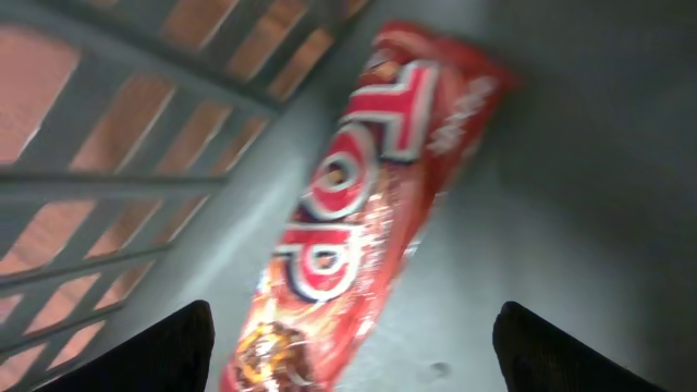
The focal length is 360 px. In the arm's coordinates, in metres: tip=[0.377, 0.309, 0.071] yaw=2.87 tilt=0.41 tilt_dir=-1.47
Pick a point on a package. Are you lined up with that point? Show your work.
Package: pixel (433, 86)
Where the gripper would land: (360, 283)
Offset right in the image: about 0.023 m
Offset up in the image: about 0.068 m
Image right, in the arm's axes = (cos(yaw), sin(yaw)) = (cos(2.87), sin(2.87)) = (-0.963, 0.268)
Image up, in the arm's axes = (-sin(yaw), cos(yaw)) = (-0.268, -0.963)
Move = offset right * image right + offset up * image up = 0.023 * (-0.963, 0.268) + 0.068 * (-0.268, -0.963) = (-0.040, -0.059) m
Goal = tip + move = (0.377, 0.309) + (-0.040, -0.059) = (0.337, 0.250) m
Length of the move = sqrt((-0.040)^2 + (-0.059)^2) = 0.071 m
Lined up (within 0.02 m)? 0.071 >= 0.02, so no
